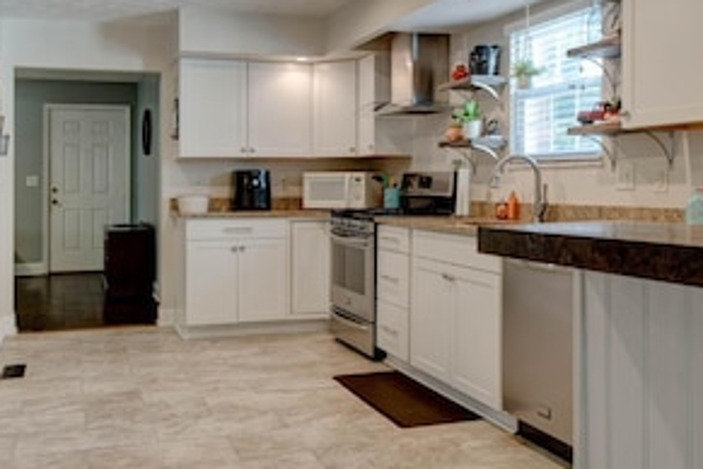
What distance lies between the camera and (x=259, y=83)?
6.72m

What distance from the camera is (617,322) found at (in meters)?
1.65

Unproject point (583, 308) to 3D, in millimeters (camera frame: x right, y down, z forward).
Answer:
(475, 151, 1748)

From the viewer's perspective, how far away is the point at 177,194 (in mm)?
6910

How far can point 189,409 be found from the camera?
14.3 feet

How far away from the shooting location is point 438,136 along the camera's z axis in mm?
6077

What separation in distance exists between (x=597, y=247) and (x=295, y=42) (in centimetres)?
570

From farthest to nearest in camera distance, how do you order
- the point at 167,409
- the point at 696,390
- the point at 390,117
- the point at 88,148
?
the point at 88,148
the point at 390,117
the point at 167,409
the point at 696,390

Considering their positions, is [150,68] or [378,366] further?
[150,68]

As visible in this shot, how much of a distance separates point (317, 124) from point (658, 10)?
149 inches

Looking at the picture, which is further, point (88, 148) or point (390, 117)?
point (88, 148)

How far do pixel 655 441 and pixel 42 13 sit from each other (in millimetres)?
6159

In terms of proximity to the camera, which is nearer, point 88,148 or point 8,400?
point 8,400

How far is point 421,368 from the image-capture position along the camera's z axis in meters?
4.79

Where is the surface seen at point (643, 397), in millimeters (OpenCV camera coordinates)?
(547, 305, 1587)

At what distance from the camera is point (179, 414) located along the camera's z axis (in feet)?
14.0

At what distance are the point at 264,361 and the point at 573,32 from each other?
276 centimetres

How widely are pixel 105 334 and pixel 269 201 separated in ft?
5.28

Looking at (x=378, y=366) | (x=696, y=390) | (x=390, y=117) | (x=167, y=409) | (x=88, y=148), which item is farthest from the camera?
(x=88, y=148)

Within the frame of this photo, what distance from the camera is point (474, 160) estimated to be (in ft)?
18.1

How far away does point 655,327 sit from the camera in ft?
5.10

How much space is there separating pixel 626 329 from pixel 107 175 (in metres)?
9.75

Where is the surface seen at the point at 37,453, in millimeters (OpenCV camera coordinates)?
(-1327, 927, 3653)
